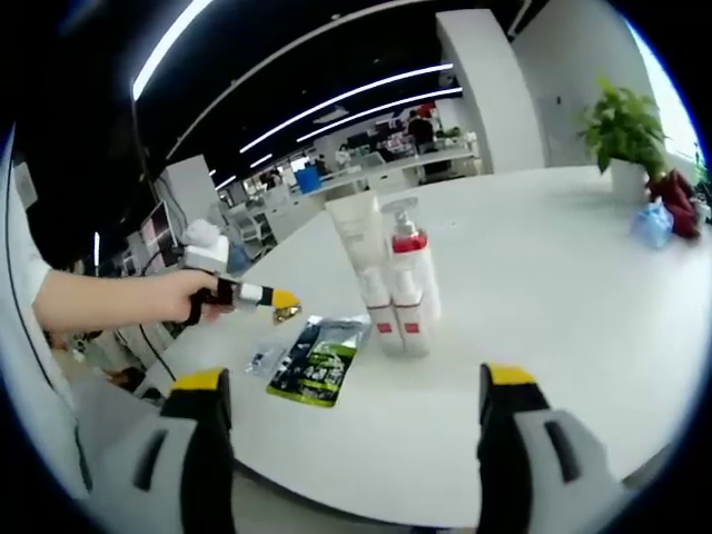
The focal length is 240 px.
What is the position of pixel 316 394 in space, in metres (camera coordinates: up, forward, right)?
(-0.159, 0.253, -0.046)

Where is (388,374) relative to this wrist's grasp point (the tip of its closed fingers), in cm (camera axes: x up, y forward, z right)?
(-7.2, 12.2, 3.0)

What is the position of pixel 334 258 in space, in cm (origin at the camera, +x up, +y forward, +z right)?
(1.8, 61.9, -5.2)

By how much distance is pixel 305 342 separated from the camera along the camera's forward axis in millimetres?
349

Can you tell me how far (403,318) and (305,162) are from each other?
5780 mm

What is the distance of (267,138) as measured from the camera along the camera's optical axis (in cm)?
482.2

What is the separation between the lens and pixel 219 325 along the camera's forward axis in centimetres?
50.4

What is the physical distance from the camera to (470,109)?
83.25 inches

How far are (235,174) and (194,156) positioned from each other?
147.4 centimetres

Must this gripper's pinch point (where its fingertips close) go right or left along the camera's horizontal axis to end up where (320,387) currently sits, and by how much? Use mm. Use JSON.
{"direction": "left", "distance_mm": 52}

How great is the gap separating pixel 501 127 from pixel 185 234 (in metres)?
2.835

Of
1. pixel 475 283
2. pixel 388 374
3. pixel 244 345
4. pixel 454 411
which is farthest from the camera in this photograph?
pixel 244 345

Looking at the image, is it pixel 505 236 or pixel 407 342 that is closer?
pixel 407 342

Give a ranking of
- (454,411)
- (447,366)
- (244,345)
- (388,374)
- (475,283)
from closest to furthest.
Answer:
(454,411)
(447,366)
(388,374)
(475,283)
(244,345)

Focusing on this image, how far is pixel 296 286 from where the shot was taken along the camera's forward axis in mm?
551

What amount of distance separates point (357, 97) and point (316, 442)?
6.318 metres

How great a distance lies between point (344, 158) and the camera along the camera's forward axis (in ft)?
16.282

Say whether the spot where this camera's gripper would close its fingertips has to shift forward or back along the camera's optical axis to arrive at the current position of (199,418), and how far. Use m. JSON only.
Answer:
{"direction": "back", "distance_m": 0.071}

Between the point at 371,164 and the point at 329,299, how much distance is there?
3.493 m

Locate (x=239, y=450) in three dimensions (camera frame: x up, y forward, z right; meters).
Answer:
(-0.227, 0.192, -0.140)

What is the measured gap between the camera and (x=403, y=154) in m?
4.123

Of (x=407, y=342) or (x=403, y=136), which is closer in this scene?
(x=407, y=342)

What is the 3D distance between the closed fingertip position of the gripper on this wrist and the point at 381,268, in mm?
117

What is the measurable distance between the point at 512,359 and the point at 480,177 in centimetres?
98.2

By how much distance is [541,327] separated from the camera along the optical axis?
0.208 m

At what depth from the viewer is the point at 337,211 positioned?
0.257 metres

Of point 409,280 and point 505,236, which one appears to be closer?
point 409,280
